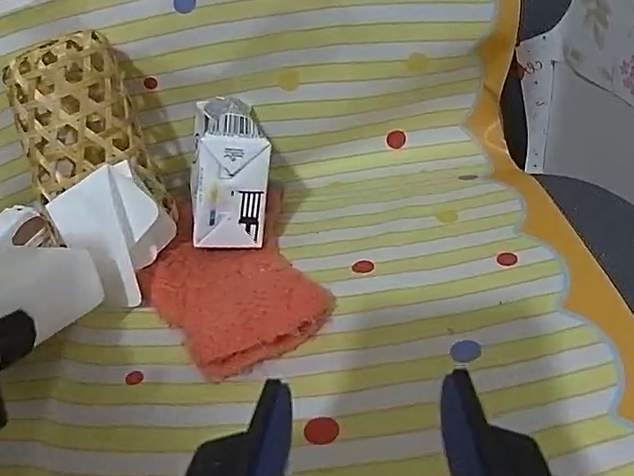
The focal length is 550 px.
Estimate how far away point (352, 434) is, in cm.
22.3
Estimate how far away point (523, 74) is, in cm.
67.8
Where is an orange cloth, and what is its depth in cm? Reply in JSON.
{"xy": [241, 305], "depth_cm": 26.7}
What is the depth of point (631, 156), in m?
0.59
